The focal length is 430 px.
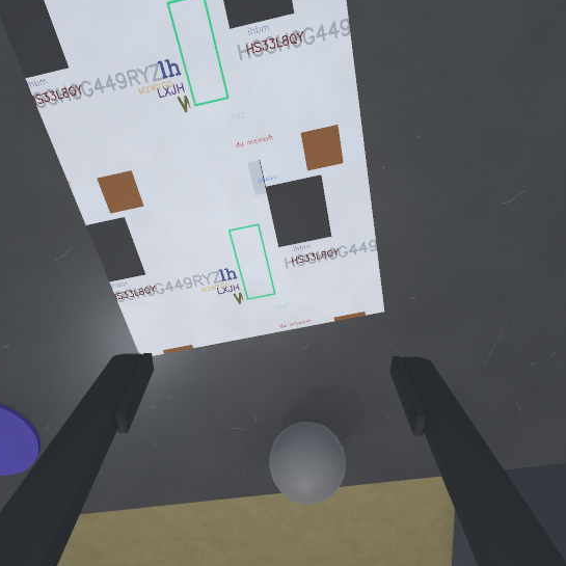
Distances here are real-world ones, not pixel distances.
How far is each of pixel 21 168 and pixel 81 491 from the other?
0.973 feet

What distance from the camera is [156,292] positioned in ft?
1.118

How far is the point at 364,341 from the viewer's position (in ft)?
1.195

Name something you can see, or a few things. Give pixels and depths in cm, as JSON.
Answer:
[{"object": "ball", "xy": [307, 462], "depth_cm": 34.3}]

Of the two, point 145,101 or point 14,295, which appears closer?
point 145,101

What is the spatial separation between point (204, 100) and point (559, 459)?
46.4 cm

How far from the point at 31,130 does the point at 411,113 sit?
0.258 meters

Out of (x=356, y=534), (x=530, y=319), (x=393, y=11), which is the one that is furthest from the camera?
(x=356, y=534)

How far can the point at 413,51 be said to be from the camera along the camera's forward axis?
276 millimetres

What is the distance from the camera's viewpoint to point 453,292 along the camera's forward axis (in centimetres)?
34.7

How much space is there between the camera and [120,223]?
0.317 metres

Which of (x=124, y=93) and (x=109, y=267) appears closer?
(x=124, y=93)

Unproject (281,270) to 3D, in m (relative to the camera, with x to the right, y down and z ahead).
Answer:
(-0.001, -0.010, 0.336)

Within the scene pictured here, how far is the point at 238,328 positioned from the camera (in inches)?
14.02

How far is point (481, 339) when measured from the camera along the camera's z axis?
36.6 centimetres

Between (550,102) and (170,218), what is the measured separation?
0.904 ft

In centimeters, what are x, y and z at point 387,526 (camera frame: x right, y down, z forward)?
(37.7, 87.4, 153.5)

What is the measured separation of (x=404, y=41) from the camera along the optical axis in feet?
0.897
